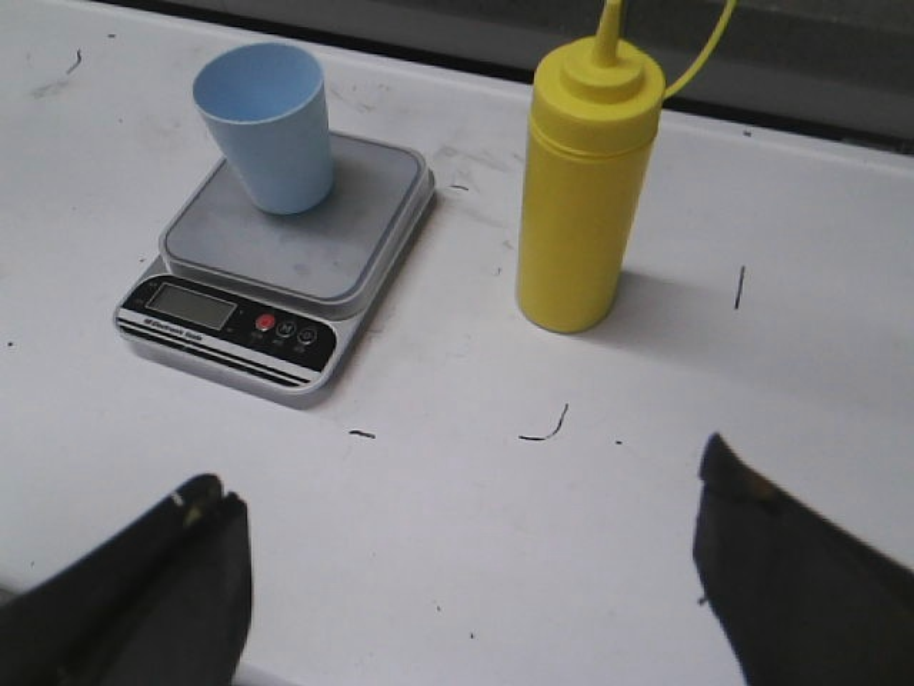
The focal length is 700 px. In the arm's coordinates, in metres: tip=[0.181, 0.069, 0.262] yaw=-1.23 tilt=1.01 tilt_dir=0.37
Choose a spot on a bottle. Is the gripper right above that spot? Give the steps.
Bottle: pixel (577, 199)
Going straight down, the gripper lands: below the image
Offset right in the image: about 0.052 m
Offset up in the image: about 0.217 m
Image right, in the arm's axes = (cos(yaw), sin(yaw)) = (cos(-1.23), sin(-1.23)) = (0.334, -0.942)
Image up, in the arm's axes = (-sin(yaw), cos(yaw)) = (0.942, 0.334)
Move = offset right * image right + offset up * image up = 0.052 * (0.334, -0.942) + 0.217 * (0.942, 0.334) = (0.222, 0.023) m
Target = tip + move = (0.181, 0.069) + (0.222, 0.023) = (0.403, 0.092) m
Length of the move = sqrt(0.222^2 + 0.023^2) = 0.223 m
Lined up (within 0.02 m)? 0.223 >= 0.02, so no
